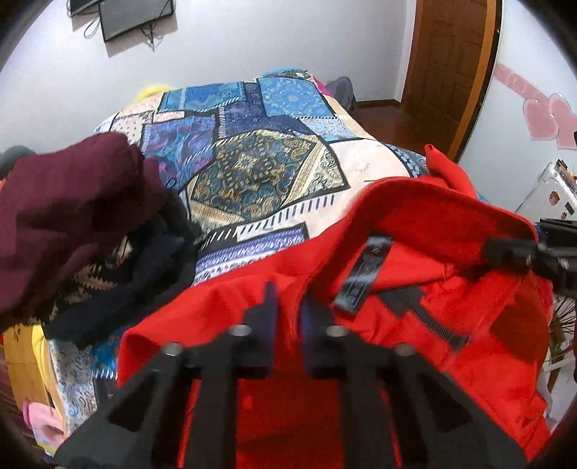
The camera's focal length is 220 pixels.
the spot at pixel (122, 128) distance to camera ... 0.39m
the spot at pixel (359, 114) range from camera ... 1.58m
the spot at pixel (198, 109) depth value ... 0.48m
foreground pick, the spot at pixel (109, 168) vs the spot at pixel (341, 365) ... the spot at pixel (341, 365)
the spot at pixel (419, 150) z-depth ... 1.31m
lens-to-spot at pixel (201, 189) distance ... 0.31m
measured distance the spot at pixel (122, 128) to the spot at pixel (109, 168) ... 0.43m
